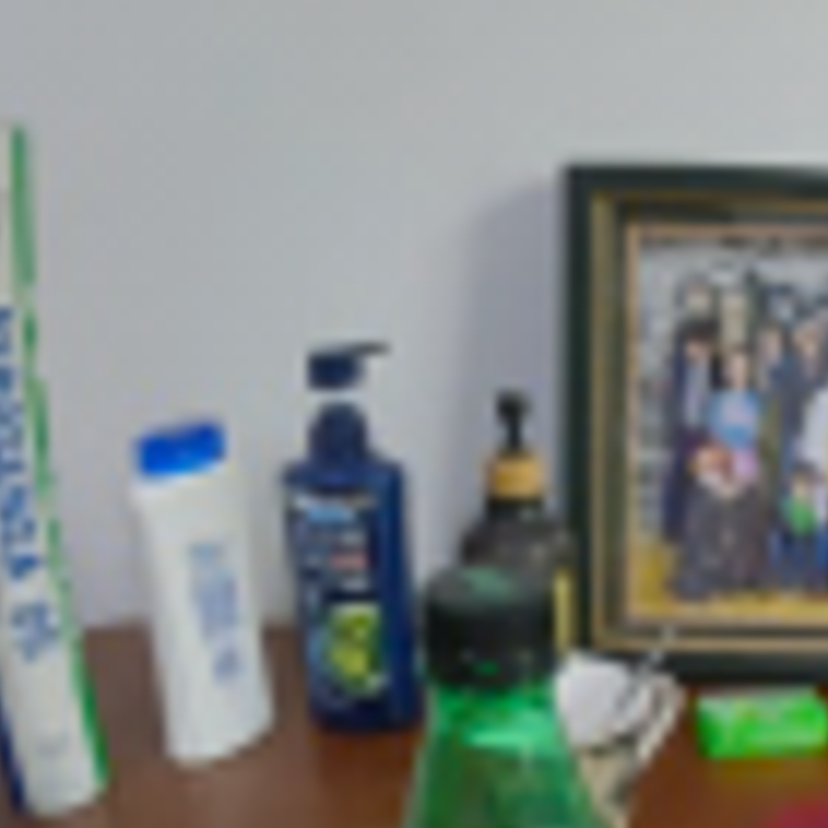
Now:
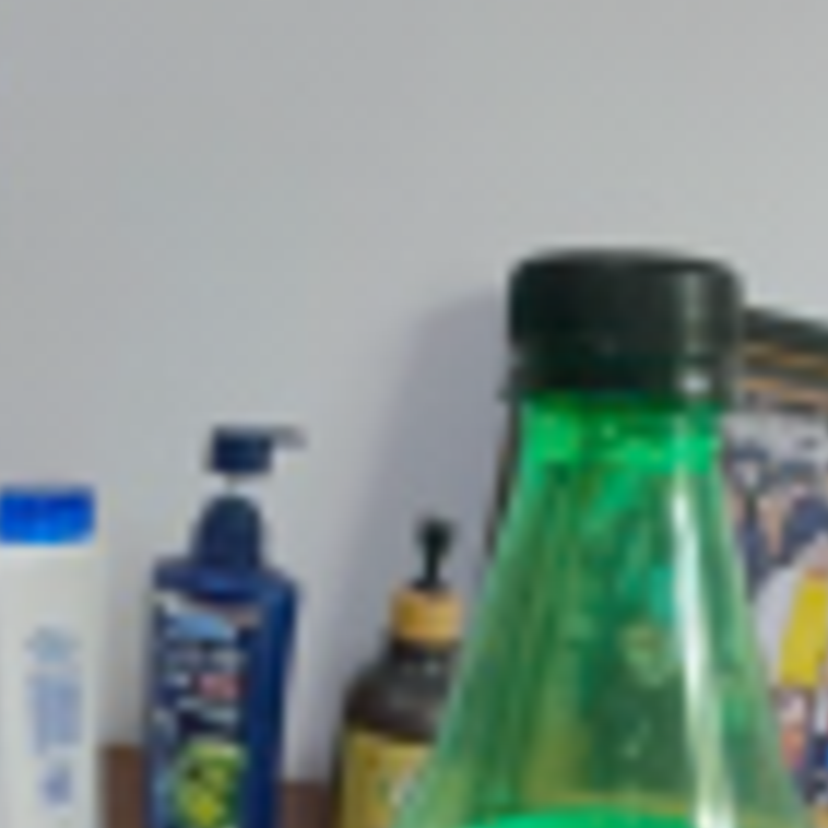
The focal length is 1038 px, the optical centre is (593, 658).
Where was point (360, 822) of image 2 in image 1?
hidden
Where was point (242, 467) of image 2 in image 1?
[338, 380]
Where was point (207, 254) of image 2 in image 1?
[279, 196]
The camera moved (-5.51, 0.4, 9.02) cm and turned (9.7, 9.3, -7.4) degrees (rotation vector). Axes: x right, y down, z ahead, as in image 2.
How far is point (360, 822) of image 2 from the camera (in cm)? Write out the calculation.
Match in image 1: hidden, so can't triangulate
Depth ~ 52.3 cm
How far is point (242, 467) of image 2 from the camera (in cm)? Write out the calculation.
Match in image 1: (338, 380)
Lens distortion: too large to triangulate
Depth ~ 47.6 cm
